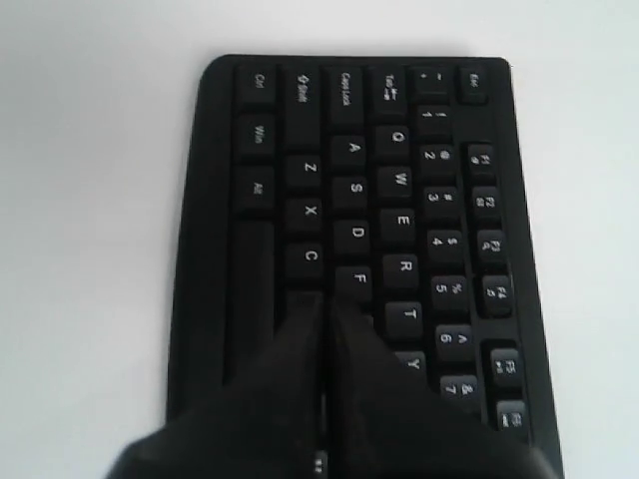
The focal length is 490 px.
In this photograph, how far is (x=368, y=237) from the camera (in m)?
0.20

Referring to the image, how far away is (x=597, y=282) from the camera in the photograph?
22.4 centimetres

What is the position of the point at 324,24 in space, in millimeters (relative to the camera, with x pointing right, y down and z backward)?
(3, -96, -243)

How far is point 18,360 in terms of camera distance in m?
0.19

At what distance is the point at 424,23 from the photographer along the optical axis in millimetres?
249

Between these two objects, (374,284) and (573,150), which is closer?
(374,284)

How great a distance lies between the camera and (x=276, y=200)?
0.656 feet

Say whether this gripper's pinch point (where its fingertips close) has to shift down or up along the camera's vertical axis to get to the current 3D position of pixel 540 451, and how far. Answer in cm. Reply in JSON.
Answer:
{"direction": "down", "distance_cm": 5.2}

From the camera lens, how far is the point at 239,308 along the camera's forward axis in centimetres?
18.7

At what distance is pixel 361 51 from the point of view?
241mm

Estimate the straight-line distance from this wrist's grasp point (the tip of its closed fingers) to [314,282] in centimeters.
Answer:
7.3

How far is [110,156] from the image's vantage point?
0.21 m

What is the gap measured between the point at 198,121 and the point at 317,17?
83 mm

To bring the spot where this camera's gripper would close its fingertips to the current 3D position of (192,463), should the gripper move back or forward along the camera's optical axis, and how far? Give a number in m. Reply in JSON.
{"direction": "back", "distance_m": 0.070}

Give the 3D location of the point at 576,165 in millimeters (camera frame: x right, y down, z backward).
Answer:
(123, -26, -238)

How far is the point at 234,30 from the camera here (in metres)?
0.24

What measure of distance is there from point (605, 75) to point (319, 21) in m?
0.15

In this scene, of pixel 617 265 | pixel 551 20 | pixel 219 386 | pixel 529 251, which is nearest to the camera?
pixel 219 386

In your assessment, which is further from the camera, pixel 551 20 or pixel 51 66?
pixel 551 20

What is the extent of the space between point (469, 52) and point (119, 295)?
0.20 m

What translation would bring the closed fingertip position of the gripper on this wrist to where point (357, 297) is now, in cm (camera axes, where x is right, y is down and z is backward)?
(1.4, -0.3, -7.0)

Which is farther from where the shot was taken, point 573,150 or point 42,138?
point 573,150

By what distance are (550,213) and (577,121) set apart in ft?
0.17

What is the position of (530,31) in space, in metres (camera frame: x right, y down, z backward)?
(0.108, -0.096, -0.254)

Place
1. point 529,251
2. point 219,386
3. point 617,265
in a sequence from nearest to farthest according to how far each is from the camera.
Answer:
1. point 219,386
2. point 529,251
3. point 617,265

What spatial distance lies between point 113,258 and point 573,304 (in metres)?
0.20

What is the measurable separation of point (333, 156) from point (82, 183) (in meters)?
0.11
